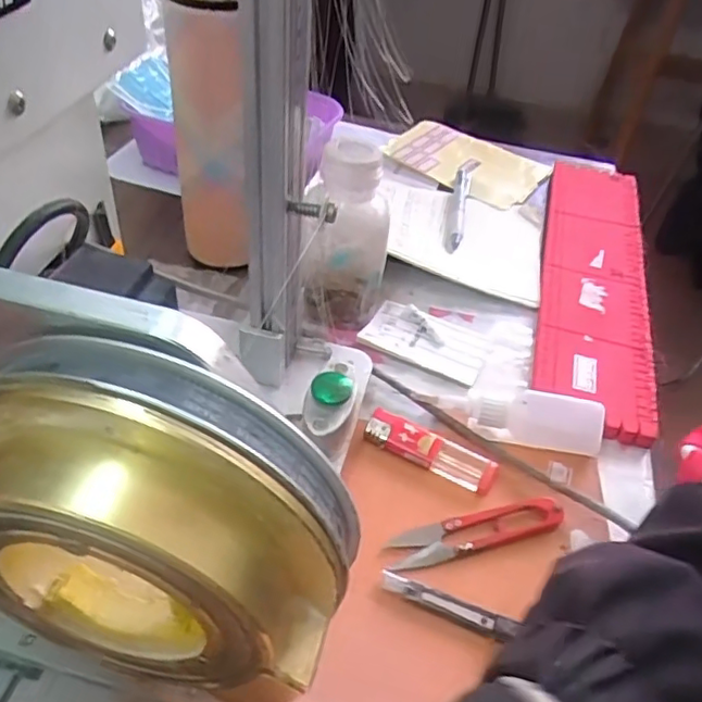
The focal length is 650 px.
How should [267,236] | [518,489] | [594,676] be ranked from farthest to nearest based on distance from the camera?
[518,489] → [267,236] → [594,676]

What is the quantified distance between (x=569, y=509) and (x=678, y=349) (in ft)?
4.878

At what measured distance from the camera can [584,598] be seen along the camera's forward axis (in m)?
0.228

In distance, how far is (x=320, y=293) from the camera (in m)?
0.456

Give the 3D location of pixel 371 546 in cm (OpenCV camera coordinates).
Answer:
(1.1, 10.6, 35.5)

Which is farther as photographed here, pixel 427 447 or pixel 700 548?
pixel 427 447

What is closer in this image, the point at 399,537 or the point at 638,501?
the point at 399,537

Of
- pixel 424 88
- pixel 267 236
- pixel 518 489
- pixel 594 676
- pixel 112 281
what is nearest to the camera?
pixel 594 676

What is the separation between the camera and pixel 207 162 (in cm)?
44.2

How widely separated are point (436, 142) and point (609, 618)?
0.534 metres

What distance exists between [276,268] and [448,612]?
20.1 cm

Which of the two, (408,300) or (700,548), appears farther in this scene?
(408,300)

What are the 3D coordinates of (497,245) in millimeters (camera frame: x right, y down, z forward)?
(123, -89, 551)

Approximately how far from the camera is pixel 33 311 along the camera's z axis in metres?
0.168

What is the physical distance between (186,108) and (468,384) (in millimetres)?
260

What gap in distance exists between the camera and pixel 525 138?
5.984 ft

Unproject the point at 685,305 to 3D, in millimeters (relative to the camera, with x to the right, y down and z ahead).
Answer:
(805, -109, 1573)

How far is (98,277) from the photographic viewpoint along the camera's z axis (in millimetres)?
307

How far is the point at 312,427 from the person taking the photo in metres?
0.355

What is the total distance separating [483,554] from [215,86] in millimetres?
311

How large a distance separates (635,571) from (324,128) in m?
0.457

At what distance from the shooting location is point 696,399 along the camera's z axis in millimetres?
1315

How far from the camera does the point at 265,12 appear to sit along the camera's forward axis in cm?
26.3
